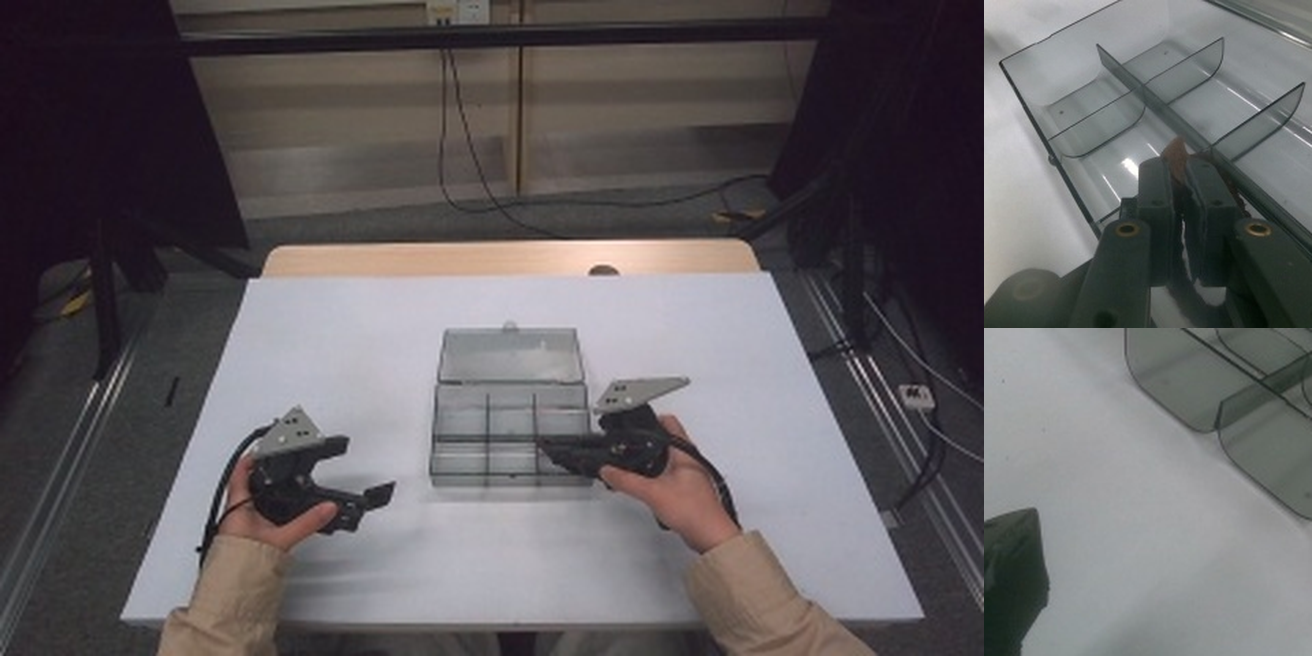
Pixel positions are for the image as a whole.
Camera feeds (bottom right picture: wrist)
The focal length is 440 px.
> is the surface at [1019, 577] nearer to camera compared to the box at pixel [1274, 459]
Yes.
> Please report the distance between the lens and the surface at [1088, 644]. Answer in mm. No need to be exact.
138 mm.
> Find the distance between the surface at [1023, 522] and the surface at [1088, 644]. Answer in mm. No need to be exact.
64 mm.
